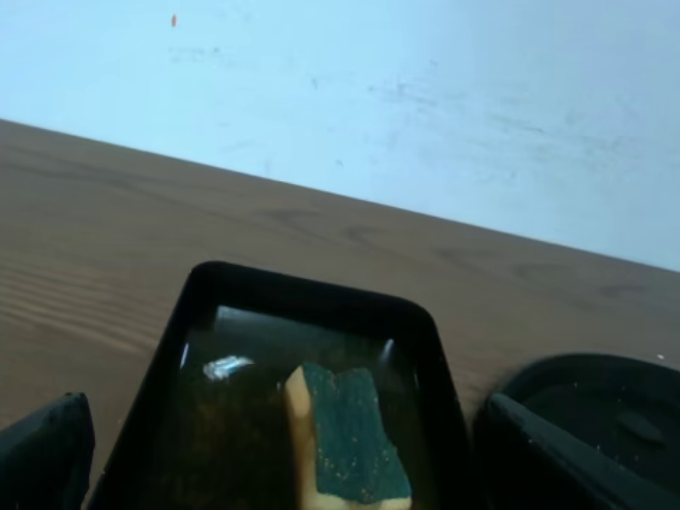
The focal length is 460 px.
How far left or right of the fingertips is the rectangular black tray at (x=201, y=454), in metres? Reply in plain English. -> The sideways correction needed to align the end effector with the rectangular black tray at (x=201, y=454) is 0.046 m to the left.
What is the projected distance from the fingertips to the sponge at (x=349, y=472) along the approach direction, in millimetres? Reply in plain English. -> In the gripper's forward direction, the gap from the tips to the sponge at (x=349, y=472) measures 92 mm.
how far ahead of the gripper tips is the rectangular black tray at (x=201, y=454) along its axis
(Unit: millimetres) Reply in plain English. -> Looking down the gripper's axis, the fingertips are behind the rectangular black tray at (x=201, y=454) by 112 mm.
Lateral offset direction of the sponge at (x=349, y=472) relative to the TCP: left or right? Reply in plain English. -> Relative to the end effector, the sponge at (x=349, y=472) falls on the right.
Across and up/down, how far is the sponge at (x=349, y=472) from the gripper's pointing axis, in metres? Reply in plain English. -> The in-plane displacement from the gripper axis to the sponge at (x=349, y=472) amounts to 0.033 m to the right and 0.132 m down.
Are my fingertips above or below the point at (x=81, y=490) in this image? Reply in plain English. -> The fingertips appear above the point at (x=81, y=490) in the image.
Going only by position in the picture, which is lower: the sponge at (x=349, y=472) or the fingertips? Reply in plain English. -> In the picture, the sponge at (x=349, y=472) appears lower than the fingertips.
